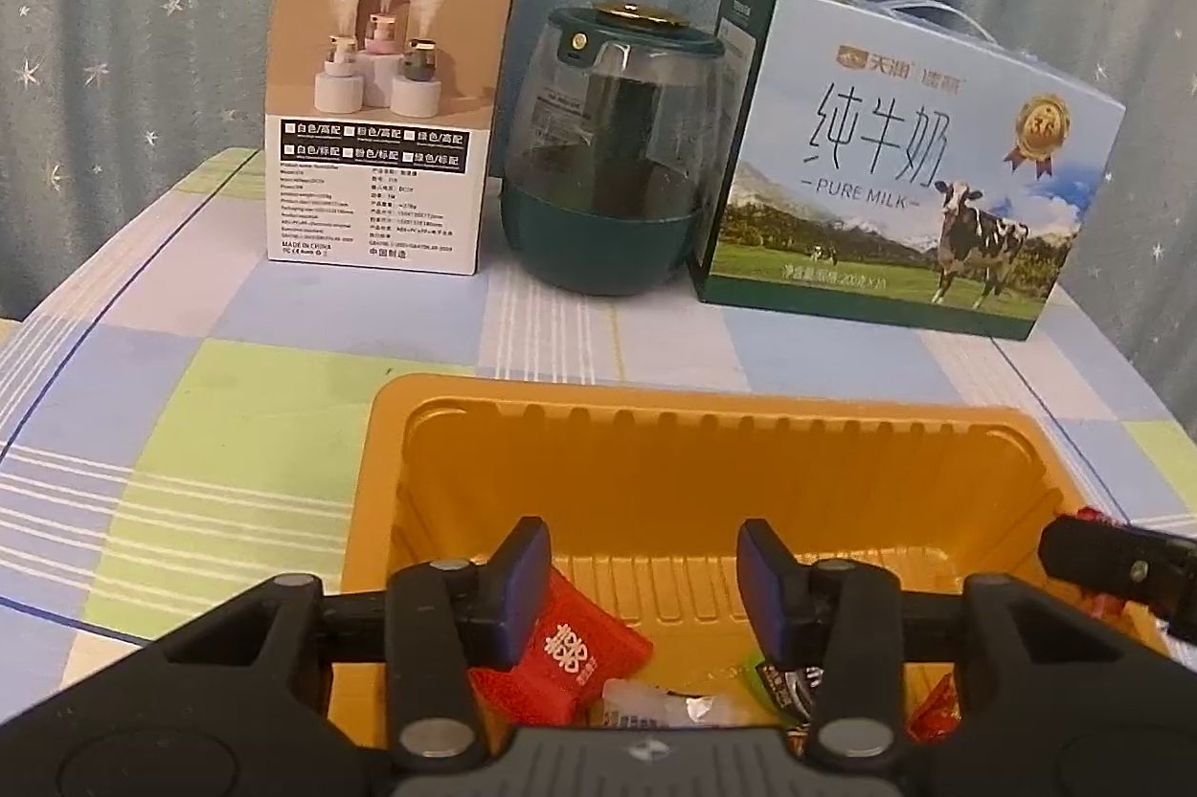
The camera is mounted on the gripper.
If a second camera were placed far out along the first camera's view direction, facing back at it, which object would it see as more distant, the red candy near column 577, row 646 or the dark green jar?
Options: the red candy | the dark green jar
the red candy
Measuring distance in pixels from the image's bottom edge, which of the red candy near column 577, row 646 or the dark green jar is closer?
Options: the red candy | the dark green jar
the red candy
Reading the picture as a north-up map, is the red candy near column 577, row 646 further north than the dark green jar?
Options: yes | no
no
